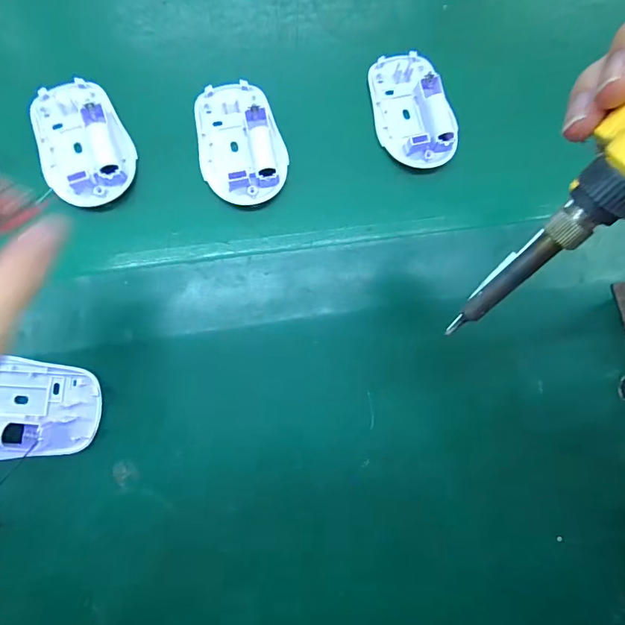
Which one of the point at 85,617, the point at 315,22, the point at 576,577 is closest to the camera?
the point at 85,617

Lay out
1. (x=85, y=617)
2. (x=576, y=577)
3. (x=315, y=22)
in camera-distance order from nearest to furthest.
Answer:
(x=85, y=617), (x=576, y=577), (x=315, y=22)

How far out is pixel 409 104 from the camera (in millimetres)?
326

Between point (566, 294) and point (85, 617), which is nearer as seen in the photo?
point (85, 617)

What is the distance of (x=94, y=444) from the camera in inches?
10.66

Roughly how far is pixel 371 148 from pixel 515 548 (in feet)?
1.007

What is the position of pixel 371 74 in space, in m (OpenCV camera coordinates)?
(0.046, -0.186, 0.326)

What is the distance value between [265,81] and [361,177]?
10.5 cm

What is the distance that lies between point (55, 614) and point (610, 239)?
45.2 cm

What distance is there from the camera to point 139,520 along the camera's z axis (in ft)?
0.878

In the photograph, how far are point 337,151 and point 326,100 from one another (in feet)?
0.144

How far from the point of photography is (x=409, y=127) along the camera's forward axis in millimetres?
324

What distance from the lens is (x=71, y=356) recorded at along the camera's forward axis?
272mm

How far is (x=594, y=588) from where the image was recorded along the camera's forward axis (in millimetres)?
289

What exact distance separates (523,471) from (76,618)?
30.8cm

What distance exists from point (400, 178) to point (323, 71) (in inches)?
4.16

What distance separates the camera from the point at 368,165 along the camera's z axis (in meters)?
0.320

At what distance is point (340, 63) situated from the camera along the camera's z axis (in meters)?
0.328

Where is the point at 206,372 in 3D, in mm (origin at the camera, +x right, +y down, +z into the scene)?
(-73, 41, 284)

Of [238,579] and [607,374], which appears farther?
[607,374]

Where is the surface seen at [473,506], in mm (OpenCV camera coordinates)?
(114, 137, 294)

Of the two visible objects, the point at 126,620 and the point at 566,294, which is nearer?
the point at 126,620

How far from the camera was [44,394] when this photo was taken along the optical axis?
268mm
